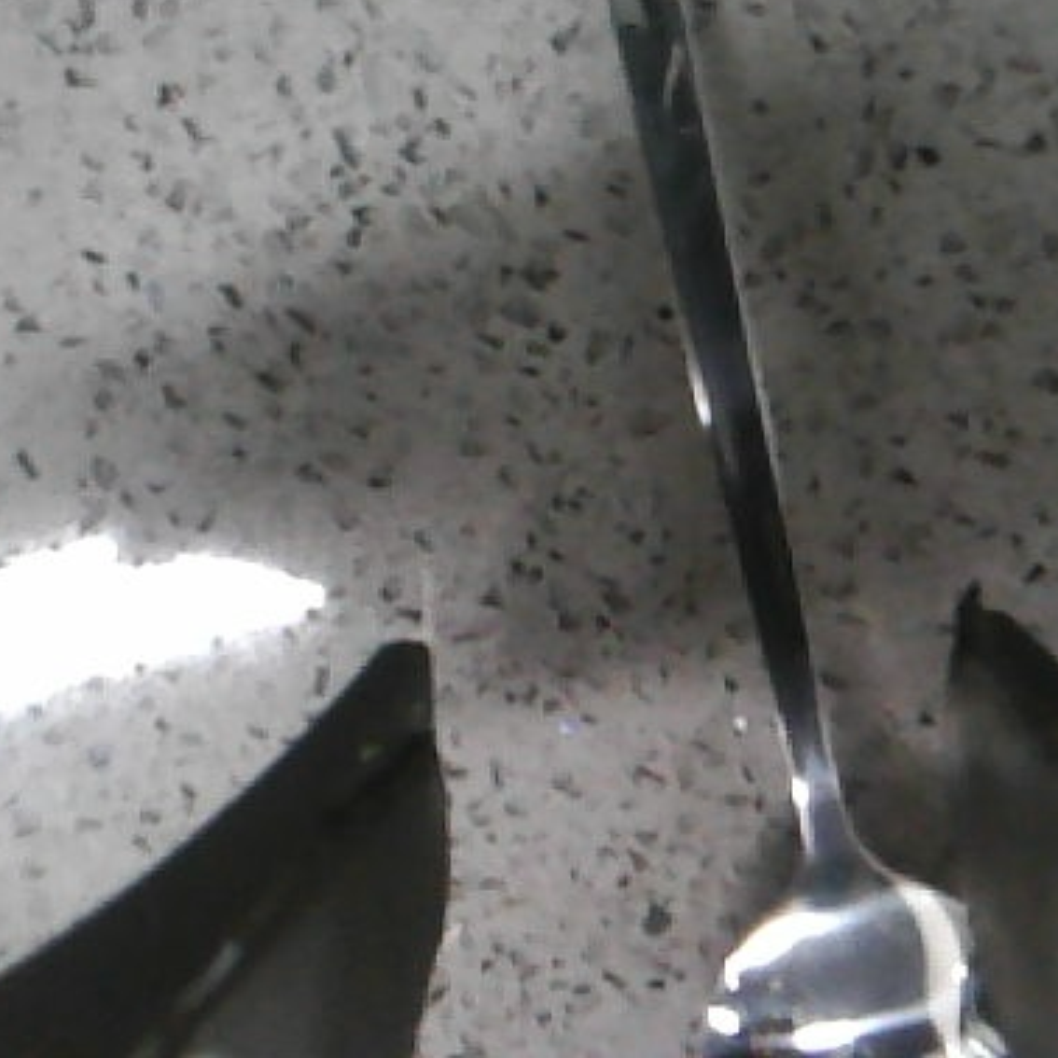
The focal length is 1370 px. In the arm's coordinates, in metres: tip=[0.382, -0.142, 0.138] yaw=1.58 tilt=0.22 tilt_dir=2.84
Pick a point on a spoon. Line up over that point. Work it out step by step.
Spoon: at (857, 967)
Where the gripper would land: (683, 614)
Offset right in the image ~ 0.019 m
Offset up in the image ~ -0.042 m
Image right, in the arm's axes = (cos(yaw), sin(yaw)) = (cos(1.58), sin(1.58)) = (-0.009, 1.000)
Image up, in the arm's axes = (-sin(yaw), cos(yaw)) = (-1.000, -0.009)
Move = offset right * image right + offset up * image up = 0.019 * (-0.009, 1.000) + (-0.042) * (-1.000, -0.009) = (0.042, 0.019) m
New position = tip + move = (0.382, -0.142) + (0.042, 0.019) = (0.424, -0.123) m
Length of the move = sqrt(0.042**2 + 0.019**2) = 0.046 m
Lined up before moving (within 0.02 m)? 0.046 >= 0.02, so no
